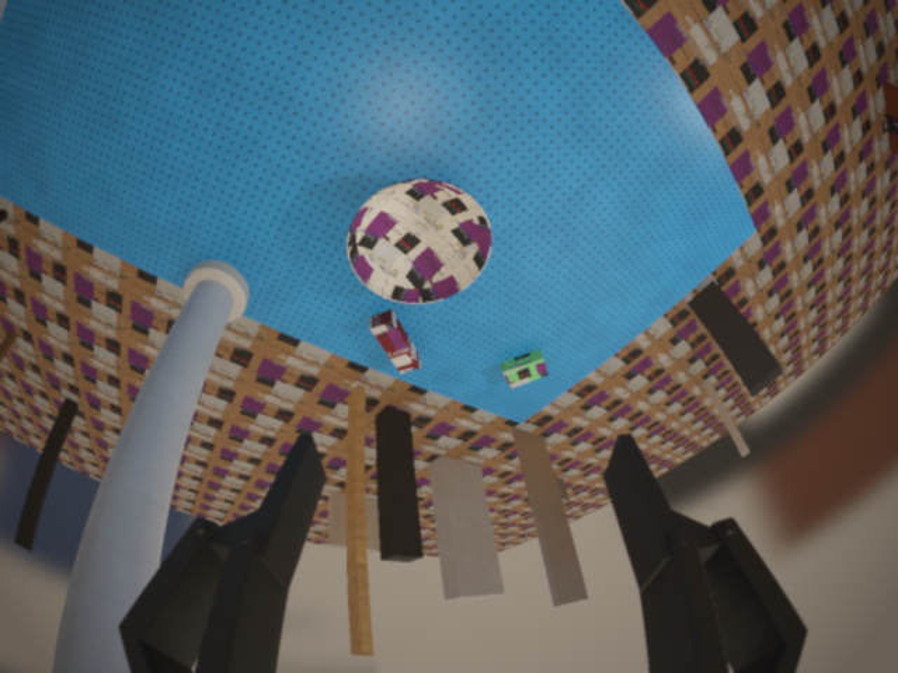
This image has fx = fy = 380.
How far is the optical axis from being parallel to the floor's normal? 45 deg
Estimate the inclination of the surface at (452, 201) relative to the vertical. 51 deg
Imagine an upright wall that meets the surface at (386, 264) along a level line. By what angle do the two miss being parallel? 51 deg
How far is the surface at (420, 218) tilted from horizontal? 0 deg
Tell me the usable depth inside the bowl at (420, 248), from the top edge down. 4.2 cm
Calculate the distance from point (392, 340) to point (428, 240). 14.7 cm
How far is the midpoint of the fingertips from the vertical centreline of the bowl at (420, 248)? 9.5 cm
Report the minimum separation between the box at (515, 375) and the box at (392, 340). 13.1 cm
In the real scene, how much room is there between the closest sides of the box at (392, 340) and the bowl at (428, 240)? 5.3 cm
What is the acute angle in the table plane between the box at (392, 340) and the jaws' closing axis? 74 deg
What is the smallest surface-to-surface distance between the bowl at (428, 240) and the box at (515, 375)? 20.2 cm
